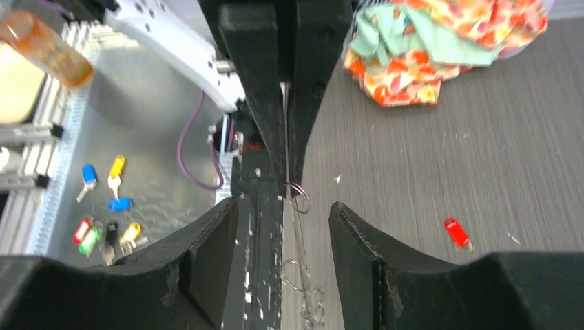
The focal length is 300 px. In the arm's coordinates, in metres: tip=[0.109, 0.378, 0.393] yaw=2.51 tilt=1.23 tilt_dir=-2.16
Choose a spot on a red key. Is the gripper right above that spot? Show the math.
Red key: pixel (455, 229)
Spot straight below the gripper: (310, 256)
Offset right in the picture ~ 0.239 m
Offset up in the picture ~ 0.039 m
Picture right, in the arm's axes = (cos(yaw), sin(yaw)) = (cos(2.51), sin(2.51)) = (-0.807, 0.590)
Picture up, in the arm's axes = (-sin(yaw), cos(yaw)) = (-0.590, -0.807)
Move = offset right * picture right + offset up * picture up = 0.239 * (-0.807, 0.590) + 0.039 * (-0.590, -0.807) = (-0.216, 0.110) m
Target = tip + move = (0.109, 0.378) + (-0.216, 0.110) = (-0.107, 0.488) m
Length of the move = sqrt((-0.216)**2 + 0.110**2) = 0.242 m
Lined up (within 0.02 m)? 0.242 >= 0.02, so no
